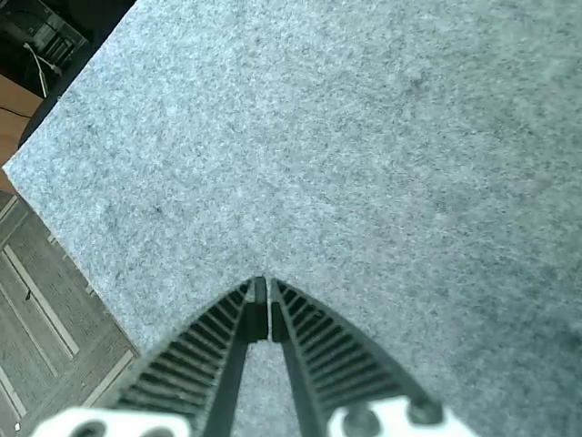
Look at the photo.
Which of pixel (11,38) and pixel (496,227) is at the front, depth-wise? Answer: pixel (496,227)
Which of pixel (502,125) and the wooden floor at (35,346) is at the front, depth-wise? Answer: pixel (502,125)
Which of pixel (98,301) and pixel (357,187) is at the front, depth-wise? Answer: pixel (357,187)
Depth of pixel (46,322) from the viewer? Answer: ~111.9 cm
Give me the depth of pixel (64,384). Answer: ~105.4 cm
